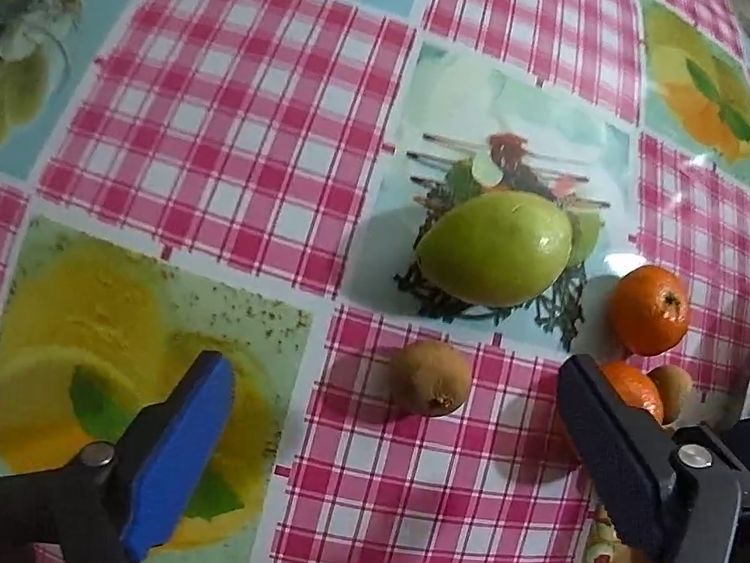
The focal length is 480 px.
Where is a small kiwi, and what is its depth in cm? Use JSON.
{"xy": [431, 378], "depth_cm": 14.2}
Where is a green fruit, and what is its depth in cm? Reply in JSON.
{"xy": [493, 250], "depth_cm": 14.8}
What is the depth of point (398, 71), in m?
0.195
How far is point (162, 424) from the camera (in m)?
0.071
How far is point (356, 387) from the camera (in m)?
0.158
